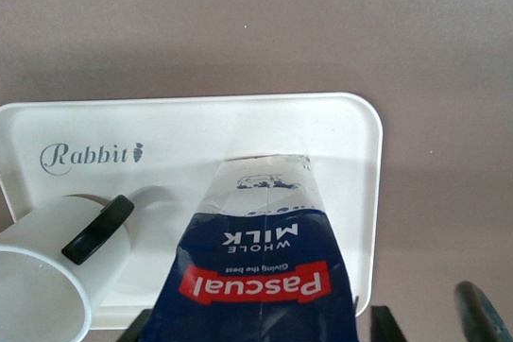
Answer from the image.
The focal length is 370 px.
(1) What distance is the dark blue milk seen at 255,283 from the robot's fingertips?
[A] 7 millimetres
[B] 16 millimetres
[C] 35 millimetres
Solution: C
